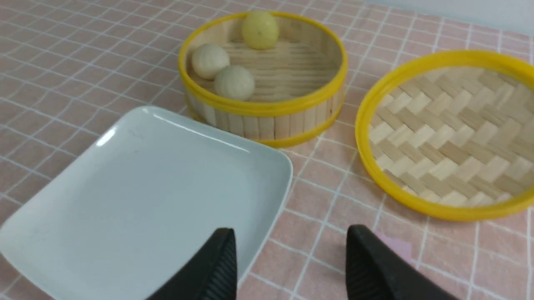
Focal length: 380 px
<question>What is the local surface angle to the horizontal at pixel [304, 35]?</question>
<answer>81 degrees.</answer>
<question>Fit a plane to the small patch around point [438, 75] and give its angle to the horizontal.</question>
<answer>33 degrees.</answer>
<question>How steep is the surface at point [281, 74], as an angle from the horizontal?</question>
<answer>1 degree.</answer>
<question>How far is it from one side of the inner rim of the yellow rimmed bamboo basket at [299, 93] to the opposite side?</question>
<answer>21.4 cm.</answer>
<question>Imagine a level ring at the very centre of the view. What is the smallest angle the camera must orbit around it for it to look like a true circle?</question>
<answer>44 degrees.</answer>
